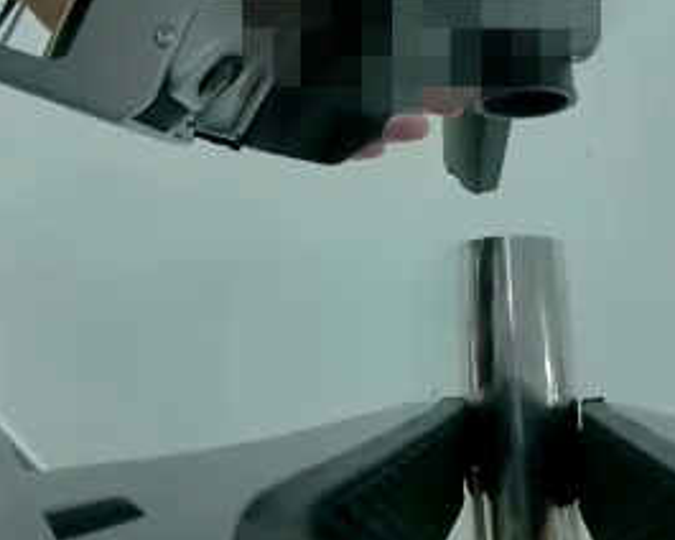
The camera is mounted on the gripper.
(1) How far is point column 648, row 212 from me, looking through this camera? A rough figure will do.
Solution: 220 mm
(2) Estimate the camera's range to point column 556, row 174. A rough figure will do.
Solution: 246 mm
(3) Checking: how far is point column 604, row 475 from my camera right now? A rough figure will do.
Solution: 78 mm
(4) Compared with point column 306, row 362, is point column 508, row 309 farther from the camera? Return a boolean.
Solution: false
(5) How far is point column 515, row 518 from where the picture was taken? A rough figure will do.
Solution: 97 mm
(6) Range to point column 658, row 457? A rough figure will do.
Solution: 56 mm
